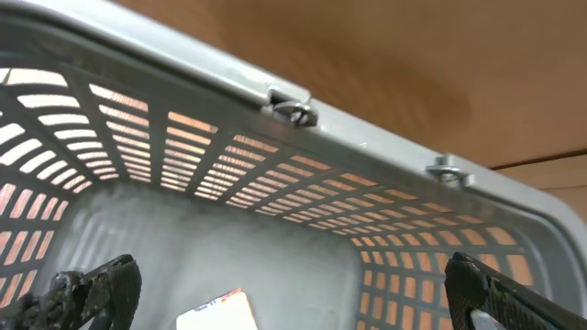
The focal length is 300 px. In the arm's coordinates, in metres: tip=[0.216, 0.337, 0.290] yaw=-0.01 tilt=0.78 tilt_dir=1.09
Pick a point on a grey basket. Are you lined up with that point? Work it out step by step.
Grey basket: pixel (308, 215)
Where the gripper would land if it went straight down: (196, 242)
Gap right in the image ≈ 0.110 m
Gap up in the image ≈ 0.030 m
Image right, in the arm's axes = (cos(yaw), sin(yaw)) = (cos(-0.01), sin(-0.01)) = (1.000, -0.010)
Image up, in the arm's axes = (-sin(yaw), cos(yaw)) = (0.010, 1.000)
Move = gap right × image right + gap up × image up = 0.110 × (1.000, -0.010) + 0.030 × (0.010, 1.000) = (0.110, 0.029) m
Target = tip + move = (0.216, 0.337) + (0.110, 0.029) = (0.326, 0.366) m
Length of the move = √(0.110² + 0.029²) = 0.114 m
Lined up (within 0.02 m)? 0.114 ≥ 0.02, so no
